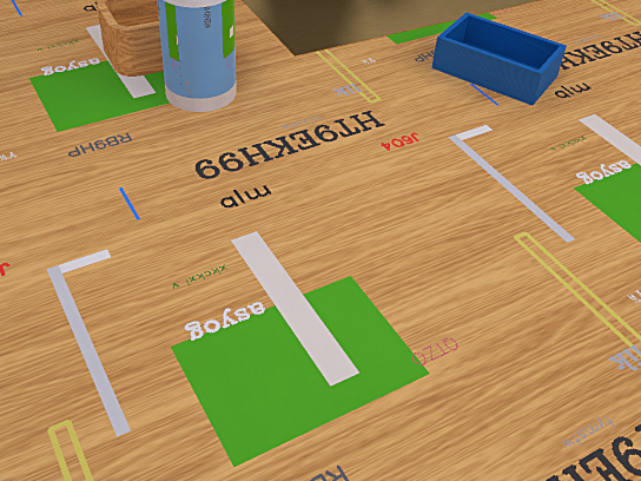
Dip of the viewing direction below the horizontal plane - 44 deg
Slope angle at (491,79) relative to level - 90 deg
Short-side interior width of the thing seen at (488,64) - 5.8 cm
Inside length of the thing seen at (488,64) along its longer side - 10.2 cm
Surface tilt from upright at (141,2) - 0 deg
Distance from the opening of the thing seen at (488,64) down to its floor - 3.1 cm
